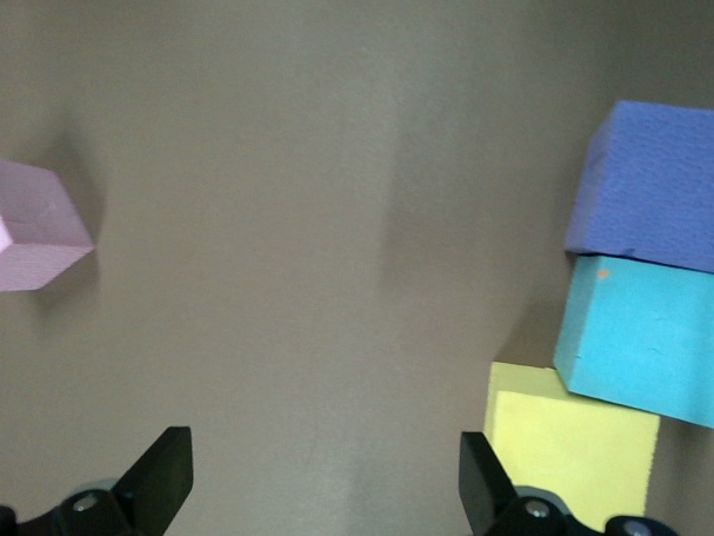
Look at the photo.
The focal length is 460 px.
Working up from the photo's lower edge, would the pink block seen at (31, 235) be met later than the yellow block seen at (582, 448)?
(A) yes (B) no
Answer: A
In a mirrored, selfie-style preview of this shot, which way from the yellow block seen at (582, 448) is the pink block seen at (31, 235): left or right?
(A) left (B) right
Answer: B
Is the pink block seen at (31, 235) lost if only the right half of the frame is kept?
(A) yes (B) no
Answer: A
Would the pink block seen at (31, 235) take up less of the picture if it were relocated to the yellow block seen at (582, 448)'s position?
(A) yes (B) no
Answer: B
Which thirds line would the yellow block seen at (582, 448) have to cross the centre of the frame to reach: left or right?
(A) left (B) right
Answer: A
